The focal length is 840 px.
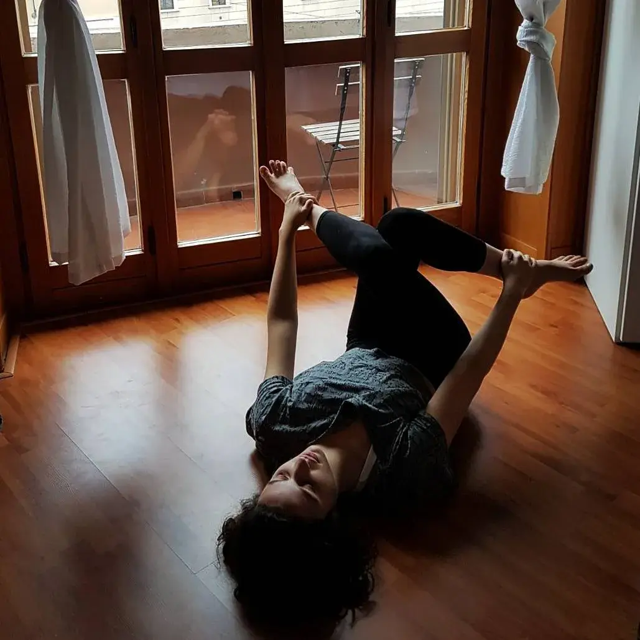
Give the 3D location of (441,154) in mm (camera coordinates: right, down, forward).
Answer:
(545, -744, 3764)

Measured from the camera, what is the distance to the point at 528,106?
124 inches

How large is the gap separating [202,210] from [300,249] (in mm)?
453

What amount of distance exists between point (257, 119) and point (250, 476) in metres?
1.65

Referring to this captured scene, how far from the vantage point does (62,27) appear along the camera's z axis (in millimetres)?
2619

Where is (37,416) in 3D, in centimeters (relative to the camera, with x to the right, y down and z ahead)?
(-84, 29, 247)

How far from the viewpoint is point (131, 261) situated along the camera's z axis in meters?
3.28

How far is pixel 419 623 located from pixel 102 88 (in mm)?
2028

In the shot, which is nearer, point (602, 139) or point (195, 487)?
point (195, 487)

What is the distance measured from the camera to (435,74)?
141 inches

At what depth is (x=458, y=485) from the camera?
2.12 metres

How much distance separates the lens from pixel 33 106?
9.65 ft

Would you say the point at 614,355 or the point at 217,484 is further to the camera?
the point at 614,355

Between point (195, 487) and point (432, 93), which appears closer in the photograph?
point (195, 487)

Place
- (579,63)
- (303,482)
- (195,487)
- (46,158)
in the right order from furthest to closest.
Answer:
(579,63), (46,158), (195,487), (303,482)

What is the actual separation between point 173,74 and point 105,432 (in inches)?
56.2

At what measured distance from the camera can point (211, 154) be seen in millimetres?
3350

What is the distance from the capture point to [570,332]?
2988 millimetres

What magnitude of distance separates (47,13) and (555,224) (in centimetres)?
208

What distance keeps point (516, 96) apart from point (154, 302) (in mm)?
1740

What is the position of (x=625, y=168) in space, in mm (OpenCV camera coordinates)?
(1045, -517, 2863)

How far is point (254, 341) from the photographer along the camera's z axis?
117 inches

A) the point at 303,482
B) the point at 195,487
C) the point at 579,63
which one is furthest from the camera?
the point at 579,63
